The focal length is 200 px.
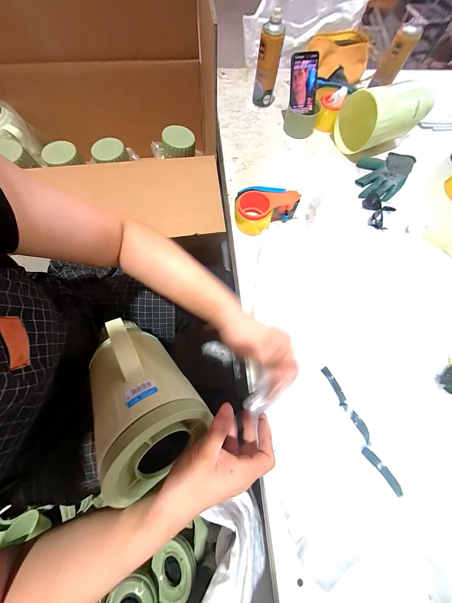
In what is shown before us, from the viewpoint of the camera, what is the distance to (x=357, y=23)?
0.70 meters

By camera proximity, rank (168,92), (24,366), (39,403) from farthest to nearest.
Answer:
(168,92)
(39,403)
(24,366)

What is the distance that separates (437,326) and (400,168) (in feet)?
1.54

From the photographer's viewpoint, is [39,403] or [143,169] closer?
[39,403]

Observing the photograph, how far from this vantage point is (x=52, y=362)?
10.31 inches

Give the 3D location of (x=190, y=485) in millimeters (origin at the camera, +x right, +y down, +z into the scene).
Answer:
(-37, 195, 215)

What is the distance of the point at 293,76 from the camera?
56.3 centimetres

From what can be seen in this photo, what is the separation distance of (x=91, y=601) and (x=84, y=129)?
144.6 cm

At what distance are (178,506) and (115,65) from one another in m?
1.18

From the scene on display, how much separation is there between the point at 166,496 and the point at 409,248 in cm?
64.5

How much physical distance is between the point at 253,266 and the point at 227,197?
0.20 m

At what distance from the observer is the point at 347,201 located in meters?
0.54

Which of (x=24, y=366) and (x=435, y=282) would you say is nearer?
(x=24, y=366)

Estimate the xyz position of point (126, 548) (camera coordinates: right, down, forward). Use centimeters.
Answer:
(-10.0, 24.7, 20.3)

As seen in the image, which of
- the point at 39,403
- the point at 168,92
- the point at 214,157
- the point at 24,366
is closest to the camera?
the point at 24,366

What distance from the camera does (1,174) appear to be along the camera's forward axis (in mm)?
170

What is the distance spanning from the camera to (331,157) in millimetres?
615

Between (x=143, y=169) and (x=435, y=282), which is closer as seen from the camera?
(x=435, y=282)

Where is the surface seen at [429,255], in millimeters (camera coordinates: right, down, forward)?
(469, -106, 468)

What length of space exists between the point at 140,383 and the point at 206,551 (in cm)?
73.9

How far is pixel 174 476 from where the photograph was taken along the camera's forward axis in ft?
0.73

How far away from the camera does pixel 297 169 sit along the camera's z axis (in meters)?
0.58

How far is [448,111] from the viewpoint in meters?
0.83
